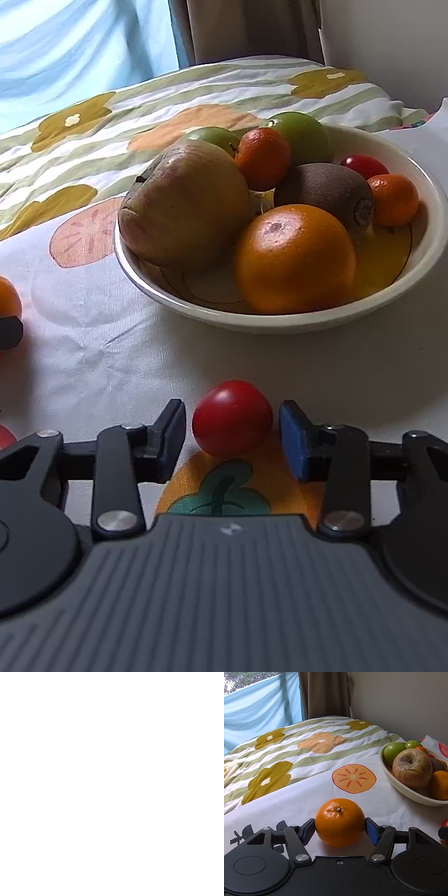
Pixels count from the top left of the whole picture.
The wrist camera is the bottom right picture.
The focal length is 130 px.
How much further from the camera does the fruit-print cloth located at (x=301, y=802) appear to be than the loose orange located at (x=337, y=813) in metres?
Around 0.080 m.

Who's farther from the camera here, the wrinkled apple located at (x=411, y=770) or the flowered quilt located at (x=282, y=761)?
The flowered quilt.

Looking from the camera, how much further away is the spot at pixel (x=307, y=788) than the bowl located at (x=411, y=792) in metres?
Around 0.066 m.

